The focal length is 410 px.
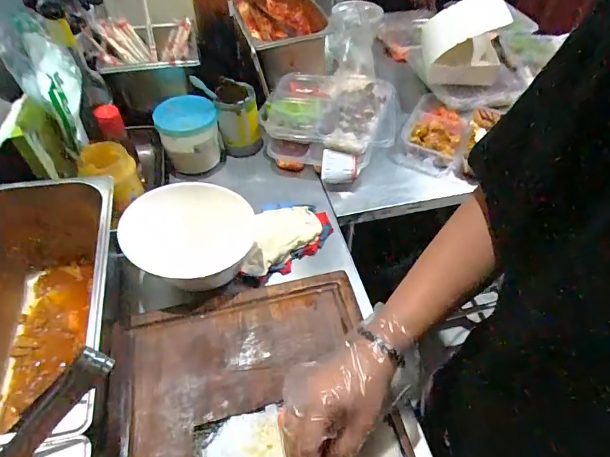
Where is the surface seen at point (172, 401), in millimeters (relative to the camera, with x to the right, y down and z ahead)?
(-147, 193, 453)

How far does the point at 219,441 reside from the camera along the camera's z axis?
16.57 inches

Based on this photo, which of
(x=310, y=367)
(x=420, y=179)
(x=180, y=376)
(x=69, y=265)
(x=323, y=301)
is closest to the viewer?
(x=310, y=367)

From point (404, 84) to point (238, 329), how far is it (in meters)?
0.793

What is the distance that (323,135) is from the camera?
2.303 ft

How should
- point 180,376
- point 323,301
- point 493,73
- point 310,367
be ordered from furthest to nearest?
point 493,73 > point 323,301 > point 180,376 > point 310,367

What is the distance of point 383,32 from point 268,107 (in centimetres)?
48.3

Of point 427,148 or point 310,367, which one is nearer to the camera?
point 310,367

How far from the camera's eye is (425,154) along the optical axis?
0.766m

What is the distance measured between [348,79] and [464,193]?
1.027 feet

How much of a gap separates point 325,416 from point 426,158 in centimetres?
54.7

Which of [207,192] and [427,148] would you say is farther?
[427,148]

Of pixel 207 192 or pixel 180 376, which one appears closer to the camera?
pixel 180 376

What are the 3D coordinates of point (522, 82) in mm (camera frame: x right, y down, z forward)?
(462, -311, 869)

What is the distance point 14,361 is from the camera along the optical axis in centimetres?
49.6

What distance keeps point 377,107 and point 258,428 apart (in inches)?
22.28

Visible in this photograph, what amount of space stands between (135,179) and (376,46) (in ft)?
2.414

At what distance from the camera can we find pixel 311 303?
0.524m

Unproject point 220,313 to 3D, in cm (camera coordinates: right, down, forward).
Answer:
(-10.6, 10.7, 51.4)

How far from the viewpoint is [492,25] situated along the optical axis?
97.5cm

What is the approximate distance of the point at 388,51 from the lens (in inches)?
38.27

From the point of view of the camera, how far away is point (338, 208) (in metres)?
0.699

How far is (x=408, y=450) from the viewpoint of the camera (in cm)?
41.3
